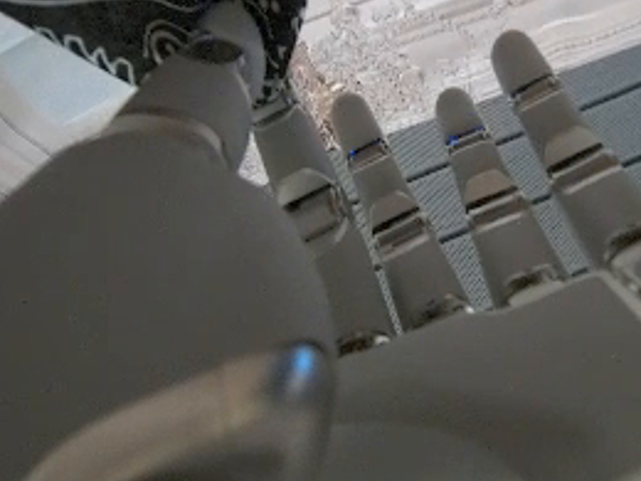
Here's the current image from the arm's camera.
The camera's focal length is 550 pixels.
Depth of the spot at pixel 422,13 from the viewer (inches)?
15.7
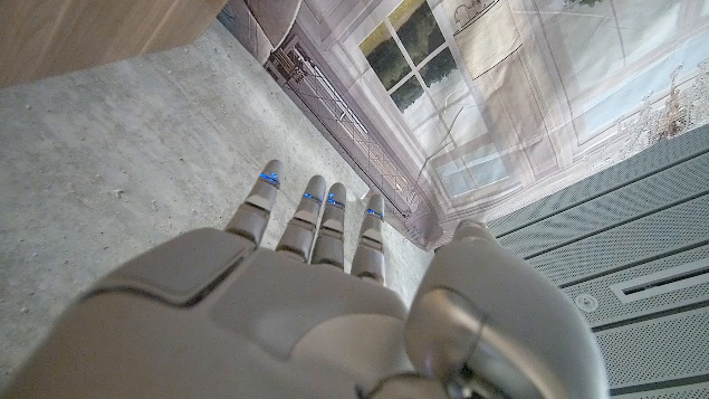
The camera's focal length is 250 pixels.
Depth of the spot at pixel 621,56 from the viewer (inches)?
19.6
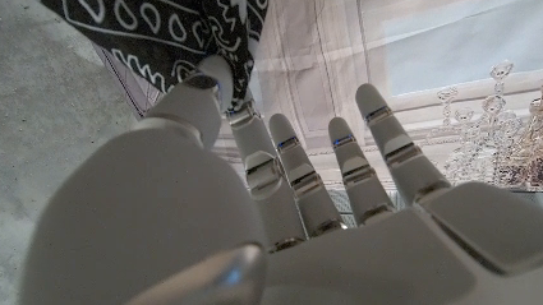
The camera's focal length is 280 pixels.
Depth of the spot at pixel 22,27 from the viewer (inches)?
23.4
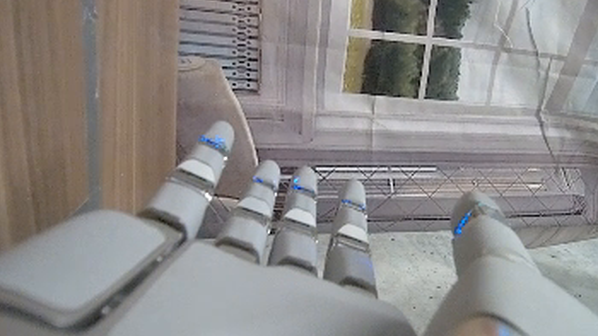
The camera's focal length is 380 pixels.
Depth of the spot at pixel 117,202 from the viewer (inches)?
12.3
